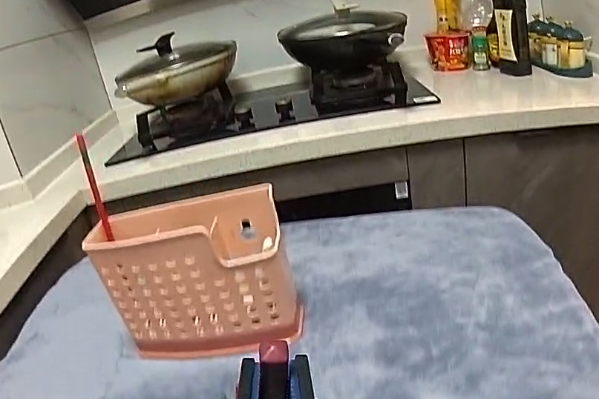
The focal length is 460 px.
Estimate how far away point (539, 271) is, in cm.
44.2
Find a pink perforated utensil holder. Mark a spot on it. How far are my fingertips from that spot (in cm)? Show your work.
Where the fingertips would meet: pixel (279, 386), depth ≈ 12.9 cm
Pink perforated utensil holder: pixel (197, 278), depth ≈ 41.1 cm
Ahead = object depth - fingertip depth = 41.1 - 12.9 = 28.2 cm
Right of the fingertips ≈ -7.2 cm
Down from the fingertips ≈ -2.0 cm
Distance = sqrt(ahead^2 + right^2 + down^2) = sqrt(28.2^2 + (-7.2)^2 + (-2.0)^2) = 29.2 cm
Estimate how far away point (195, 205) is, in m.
0.439
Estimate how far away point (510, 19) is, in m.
0.914
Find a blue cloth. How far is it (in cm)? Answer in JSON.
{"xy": [448, 325], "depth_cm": 40.4}
